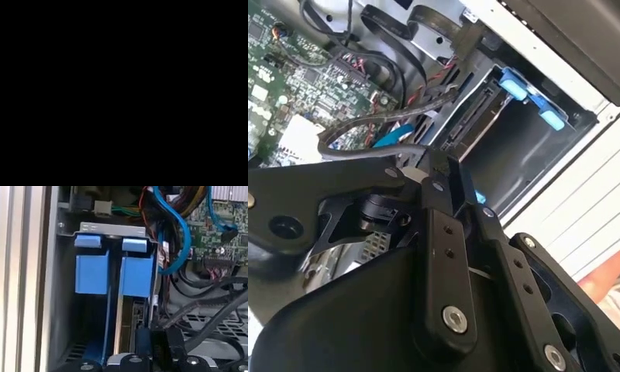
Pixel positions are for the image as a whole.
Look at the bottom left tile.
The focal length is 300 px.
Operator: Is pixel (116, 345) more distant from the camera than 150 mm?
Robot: Yes.
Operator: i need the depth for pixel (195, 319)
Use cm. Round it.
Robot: 34 cm.
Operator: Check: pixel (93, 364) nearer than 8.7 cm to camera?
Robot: No.
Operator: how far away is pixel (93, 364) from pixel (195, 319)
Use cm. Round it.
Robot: 24 cm.
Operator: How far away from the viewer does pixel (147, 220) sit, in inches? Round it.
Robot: 11 in.
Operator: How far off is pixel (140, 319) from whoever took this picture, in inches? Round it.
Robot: 8 in.
